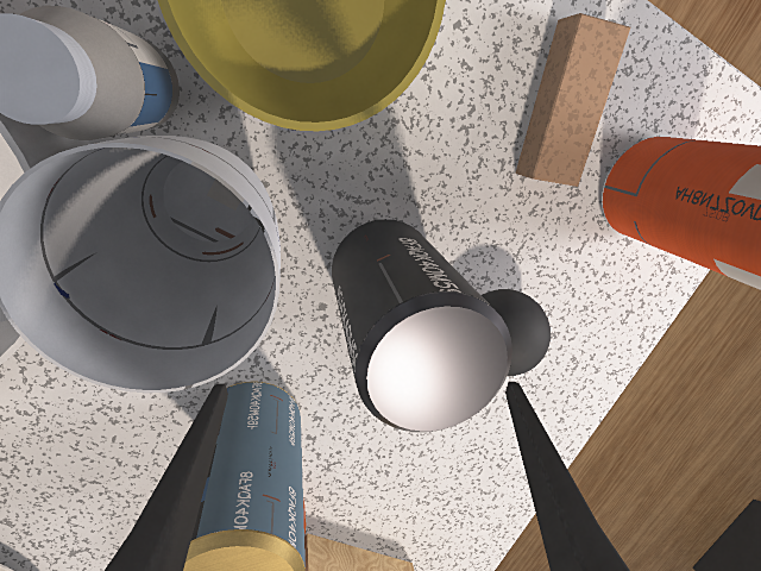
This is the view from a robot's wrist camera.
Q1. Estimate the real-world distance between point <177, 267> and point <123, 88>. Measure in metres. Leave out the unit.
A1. 0.10

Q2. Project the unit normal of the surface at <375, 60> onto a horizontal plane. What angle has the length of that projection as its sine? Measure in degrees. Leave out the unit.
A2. 44

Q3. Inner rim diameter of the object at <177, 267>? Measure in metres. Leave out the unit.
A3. 0.08

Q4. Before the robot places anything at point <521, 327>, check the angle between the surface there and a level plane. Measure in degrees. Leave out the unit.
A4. 35

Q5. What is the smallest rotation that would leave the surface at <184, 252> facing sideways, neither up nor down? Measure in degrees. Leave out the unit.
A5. 15

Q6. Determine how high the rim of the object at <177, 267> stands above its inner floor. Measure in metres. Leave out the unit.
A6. 0.12

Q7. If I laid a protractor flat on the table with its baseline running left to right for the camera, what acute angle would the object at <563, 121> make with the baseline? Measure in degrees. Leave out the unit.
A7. 80

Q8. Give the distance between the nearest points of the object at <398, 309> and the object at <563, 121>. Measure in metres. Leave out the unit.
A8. 0.07

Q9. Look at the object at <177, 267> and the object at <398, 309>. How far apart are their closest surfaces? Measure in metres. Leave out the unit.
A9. 0.04

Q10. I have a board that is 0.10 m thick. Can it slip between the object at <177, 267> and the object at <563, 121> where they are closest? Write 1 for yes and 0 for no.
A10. 1

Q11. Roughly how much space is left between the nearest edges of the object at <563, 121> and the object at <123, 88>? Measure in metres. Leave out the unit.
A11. 0.20

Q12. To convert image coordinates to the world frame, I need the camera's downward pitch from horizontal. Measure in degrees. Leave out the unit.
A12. 65

